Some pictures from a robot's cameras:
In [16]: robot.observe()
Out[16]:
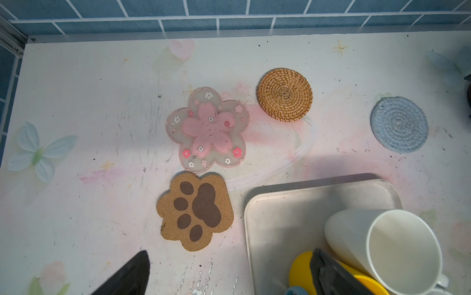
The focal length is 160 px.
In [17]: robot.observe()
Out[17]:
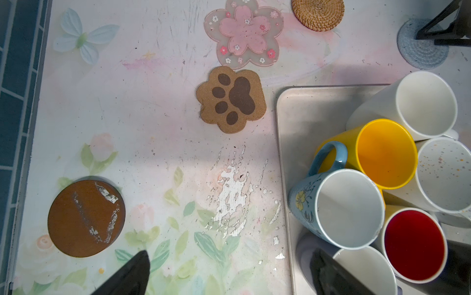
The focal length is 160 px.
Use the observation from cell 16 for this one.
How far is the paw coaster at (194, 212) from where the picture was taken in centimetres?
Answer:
27.7
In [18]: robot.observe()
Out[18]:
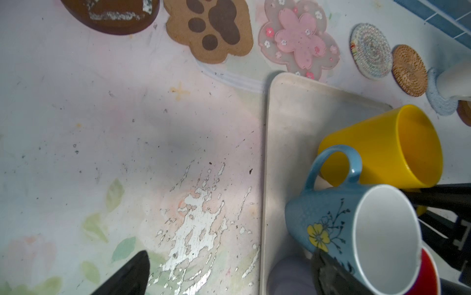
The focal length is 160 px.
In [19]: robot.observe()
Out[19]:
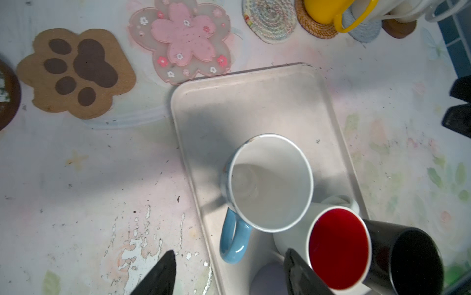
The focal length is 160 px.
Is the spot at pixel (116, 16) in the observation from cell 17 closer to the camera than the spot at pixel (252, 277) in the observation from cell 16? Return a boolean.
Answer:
False
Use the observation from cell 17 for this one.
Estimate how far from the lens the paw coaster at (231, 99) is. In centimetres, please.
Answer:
30.2
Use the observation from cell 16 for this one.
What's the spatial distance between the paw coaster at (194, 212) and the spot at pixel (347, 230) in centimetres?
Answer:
21.9
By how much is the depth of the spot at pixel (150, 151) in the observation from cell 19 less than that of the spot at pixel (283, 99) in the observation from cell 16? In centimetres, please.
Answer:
9.8
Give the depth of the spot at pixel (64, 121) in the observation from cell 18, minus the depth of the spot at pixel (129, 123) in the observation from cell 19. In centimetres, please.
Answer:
-5.4
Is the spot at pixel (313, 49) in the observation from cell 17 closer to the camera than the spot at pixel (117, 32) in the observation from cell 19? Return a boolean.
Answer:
False
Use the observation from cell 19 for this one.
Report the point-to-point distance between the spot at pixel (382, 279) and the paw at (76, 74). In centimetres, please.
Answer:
42.6
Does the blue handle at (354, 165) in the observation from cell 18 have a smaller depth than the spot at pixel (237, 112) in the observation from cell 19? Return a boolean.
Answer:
True
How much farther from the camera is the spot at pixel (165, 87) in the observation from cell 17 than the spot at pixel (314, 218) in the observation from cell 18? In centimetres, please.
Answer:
13.3
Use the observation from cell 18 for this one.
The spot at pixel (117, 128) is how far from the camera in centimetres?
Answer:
18.2
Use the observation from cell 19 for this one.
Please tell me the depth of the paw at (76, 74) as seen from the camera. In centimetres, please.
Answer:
20.9
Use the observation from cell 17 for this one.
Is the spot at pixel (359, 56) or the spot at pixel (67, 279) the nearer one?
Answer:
spot at pixel (67, 279)
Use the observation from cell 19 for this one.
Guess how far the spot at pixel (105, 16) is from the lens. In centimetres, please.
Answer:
23.0
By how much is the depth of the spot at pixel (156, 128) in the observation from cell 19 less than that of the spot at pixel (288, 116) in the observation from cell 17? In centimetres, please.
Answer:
7.7
